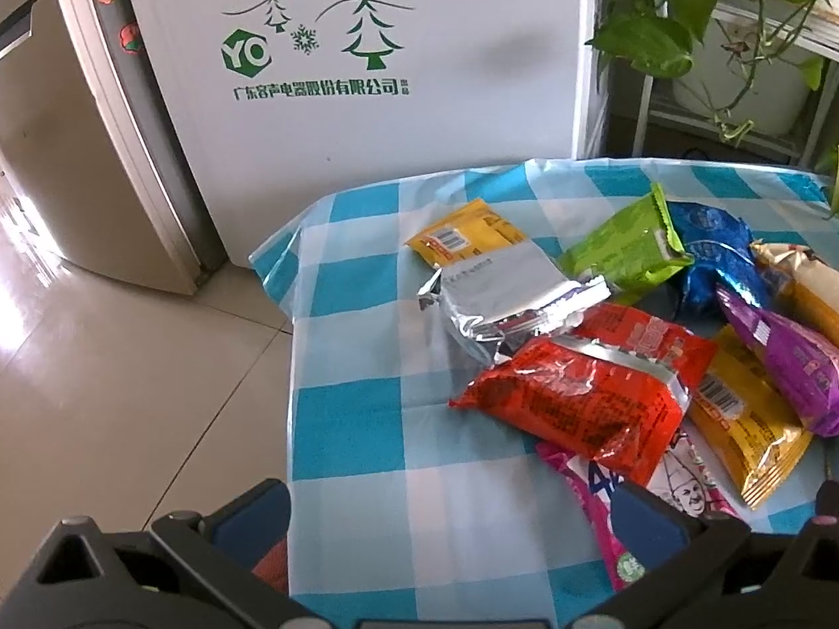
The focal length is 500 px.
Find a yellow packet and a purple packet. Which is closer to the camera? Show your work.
Yellow packet: pixel (474, 230), depth ≈ 31.0 cm
Purple packet: pixel (833, 398), depth ≈ 16.8 cm
Compare the depths: 16.8 < 31.0
Answer: purple packet
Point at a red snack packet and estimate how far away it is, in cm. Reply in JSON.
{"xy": [611, 398], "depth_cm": 19.7}
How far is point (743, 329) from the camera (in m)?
0.216
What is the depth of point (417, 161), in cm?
46.5
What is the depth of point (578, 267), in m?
0.286
